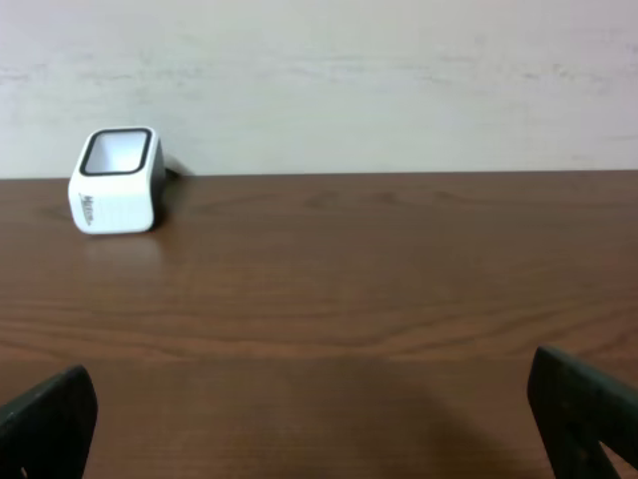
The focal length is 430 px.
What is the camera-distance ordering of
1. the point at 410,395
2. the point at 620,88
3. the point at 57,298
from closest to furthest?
the point at 410,395 < the point at 57,298 < the point at 620,88

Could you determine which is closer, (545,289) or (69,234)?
(545,289)

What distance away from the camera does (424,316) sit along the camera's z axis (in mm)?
359

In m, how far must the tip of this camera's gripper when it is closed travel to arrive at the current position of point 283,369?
0.224

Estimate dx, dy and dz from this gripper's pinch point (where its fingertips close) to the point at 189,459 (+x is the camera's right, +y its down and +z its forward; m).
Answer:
(-0.072, 0.095, 0.156)

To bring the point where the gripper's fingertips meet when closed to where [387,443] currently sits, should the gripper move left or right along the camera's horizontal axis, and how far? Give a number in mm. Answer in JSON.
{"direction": "right", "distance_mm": 45}

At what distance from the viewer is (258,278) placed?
1.323ft

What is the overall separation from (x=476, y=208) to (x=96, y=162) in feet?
1.451

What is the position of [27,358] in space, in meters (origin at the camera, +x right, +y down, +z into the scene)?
(-0.222, 0.091, 0.317)

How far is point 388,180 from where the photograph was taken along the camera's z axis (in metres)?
0.594

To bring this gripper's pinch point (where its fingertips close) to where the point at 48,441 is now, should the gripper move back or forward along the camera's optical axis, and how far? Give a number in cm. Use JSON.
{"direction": "back", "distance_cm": 1.7}

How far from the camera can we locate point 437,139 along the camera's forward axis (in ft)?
1.928

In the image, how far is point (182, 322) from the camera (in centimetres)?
35.1

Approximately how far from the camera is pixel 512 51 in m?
0.533

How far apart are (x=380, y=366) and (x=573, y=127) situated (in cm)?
46.5

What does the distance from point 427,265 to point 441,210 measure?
11.9 centimetres

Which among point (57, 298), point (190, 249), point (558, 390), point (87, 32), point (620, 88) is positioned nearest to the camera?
point (558, 390)

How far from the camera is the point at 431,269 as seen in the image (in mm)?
415

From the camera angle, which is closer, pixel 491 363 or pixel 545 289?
pixel 491 363

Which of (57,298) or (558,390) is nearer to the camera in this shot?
(558,390)

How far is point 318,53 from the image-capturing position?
532mm

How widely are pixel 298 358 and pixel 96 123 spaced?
45.7cm

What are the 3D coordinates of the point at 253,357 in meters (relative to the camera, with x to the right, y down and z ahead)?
(-0.049, 0.087, 0.319)

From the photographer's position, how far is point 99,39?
52.0 cm

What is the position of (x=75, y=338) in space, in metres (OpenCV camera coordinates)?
(-0.195, 0.079, 0.335)

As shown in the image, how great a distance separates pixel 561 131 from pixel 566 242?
20.8 centimetres

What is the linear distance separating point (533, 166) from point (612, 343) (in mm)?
339
